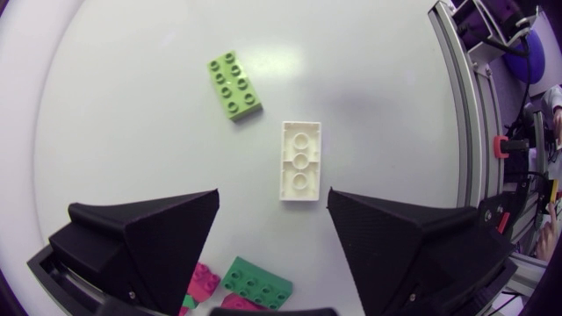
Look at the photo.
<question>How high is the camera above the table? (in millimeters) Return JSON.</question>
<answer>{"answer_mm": 180}</answer>
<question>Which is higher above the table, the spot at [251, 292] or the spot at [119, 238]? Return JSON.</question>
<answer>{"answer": "spot at [119, 238]"}</answer>
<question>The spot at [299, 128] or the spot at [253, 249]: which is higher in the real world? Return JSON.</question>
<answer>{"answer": "spot at [299, 128]"}</answer>
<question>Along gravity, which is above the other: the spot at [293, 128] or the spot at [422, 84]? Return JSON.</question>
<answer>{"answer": "spot at [293, 128]"}</answer>
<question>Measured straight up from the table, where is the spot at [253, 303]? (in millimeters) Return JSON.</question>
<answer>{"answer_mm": 17}</answer>
